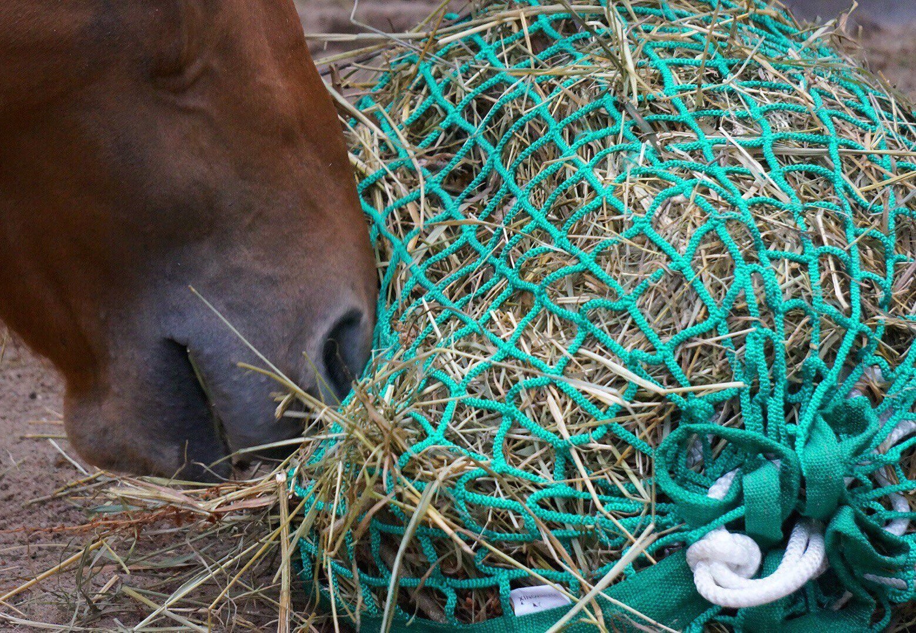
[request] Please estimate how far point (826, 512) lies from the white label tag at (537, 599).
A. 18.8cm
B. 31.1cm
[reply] A
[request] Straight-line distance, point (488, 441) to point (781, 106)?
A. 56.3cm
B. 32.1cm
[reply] B
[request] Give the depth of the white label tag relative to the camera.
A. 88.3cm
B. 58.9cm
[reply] A
